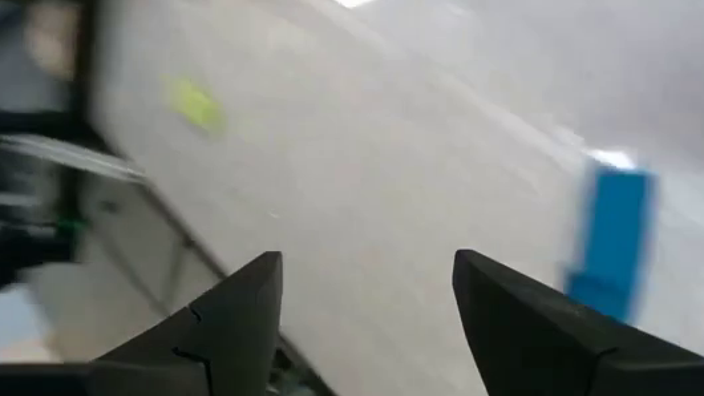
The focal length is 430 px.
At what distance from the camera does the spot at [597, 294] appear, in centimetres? 26.2 cm.
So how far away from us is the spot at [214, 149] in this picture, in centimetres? 45.8 cm.
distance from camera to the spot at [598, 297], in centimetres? 26.1 cm.
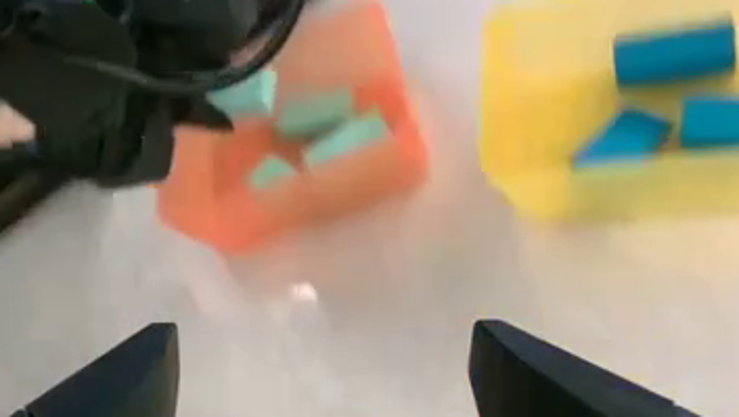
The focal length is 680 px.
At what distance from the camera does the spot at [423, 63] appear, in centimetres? 52.6 cm.
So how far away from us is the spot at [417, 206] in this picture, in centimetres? 46.6 cm.
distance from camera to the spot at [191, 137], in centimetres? 52.3 cm.
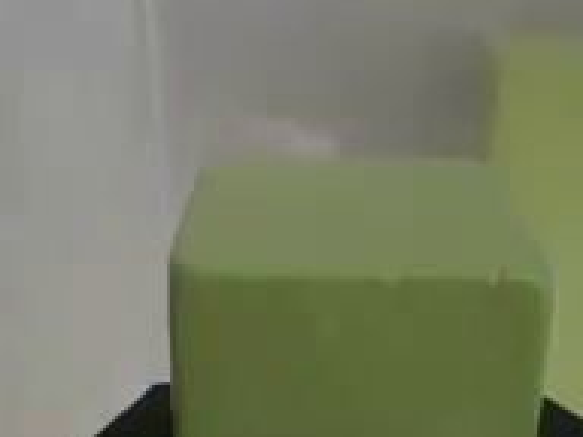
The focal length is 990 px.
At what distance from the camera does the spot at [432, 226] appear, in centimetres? 8.5 cm.
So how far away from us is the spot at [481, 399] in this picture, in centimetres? 7.9 cm.
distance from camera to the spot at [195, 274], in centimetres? 7.7 cm.
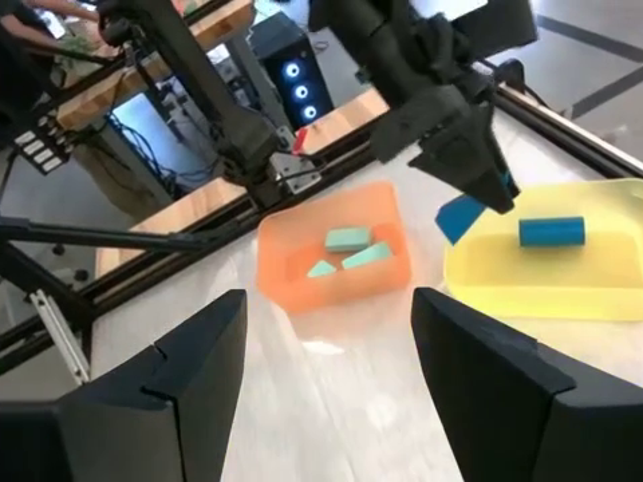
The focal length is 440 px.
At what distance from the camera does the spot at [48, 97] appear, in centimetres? 154.9 cm.
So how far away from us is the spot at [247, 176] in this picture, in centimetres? 62.4 cm.
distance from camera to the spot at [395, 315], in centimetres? 50.8 cm.
